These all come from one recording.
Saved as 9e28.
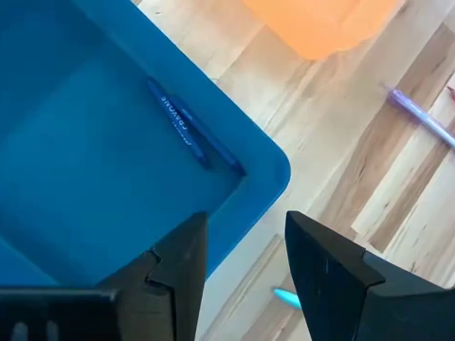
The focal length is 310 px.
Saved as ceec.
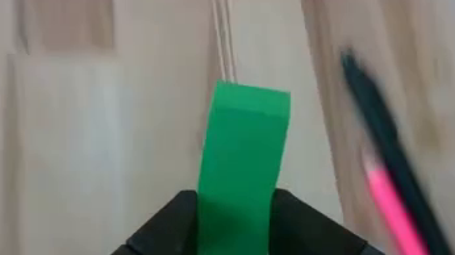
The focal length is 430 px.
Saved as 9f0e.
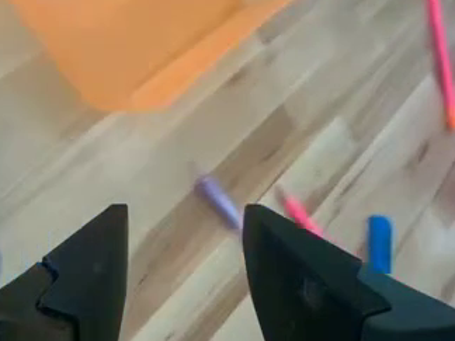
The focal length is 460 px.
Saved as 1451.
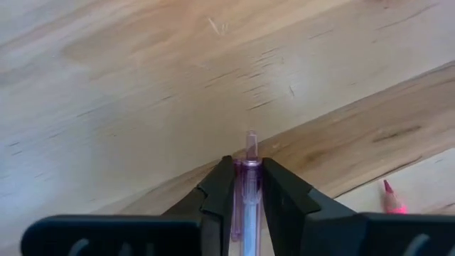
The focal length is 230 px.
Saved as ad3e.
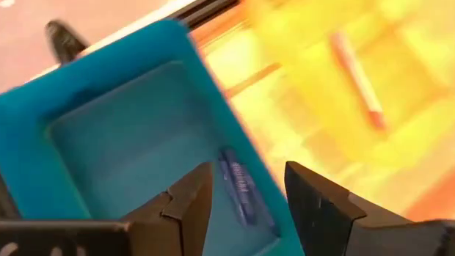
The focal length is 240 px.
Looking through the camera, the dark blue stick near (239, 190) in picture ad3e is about 10 inches away.
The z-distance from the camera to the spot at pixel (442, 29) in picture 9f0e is 21 inches.
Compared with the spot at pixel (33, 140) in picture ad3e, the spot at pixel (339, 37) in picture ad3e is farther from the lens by 2 inches.
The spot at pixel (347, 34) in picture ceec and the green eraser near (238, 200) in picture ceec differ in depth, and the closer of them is the green eraser near (238, 200) in picture ceec.
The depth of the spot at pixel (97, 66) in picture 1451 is 3 inches.
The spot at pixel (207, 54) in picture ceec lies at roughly 7 inches from the camera.
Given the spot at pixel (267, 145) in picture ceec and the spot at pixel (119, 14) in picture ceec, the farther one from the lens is the spot at pixel (119, 14) in picture ceec.
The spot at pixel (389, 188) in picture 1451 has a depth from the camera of 4 inches.
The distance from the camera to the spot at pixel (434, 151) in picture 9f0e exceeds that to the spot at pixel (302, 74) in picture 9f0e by 4 inches.
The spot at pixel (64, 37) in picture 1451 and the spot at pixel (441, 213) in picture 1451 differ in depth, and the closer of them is the spot at pixel (64, 37) in picture 1451.
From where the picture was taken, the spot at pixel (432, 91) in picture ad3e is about 12 inches away.
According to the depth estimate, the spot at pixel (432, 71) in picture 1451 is 4 inches from the camera.
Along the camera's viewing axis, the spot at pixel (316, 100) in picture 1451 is 4 inches out.
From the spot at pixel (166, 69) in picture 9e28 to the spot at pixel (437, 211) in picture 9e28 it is 12 inches.
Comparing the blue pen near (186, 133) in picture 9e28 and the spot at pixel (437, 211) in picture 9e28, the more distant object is the spot at pixel (437, 211) in picture 9e28.
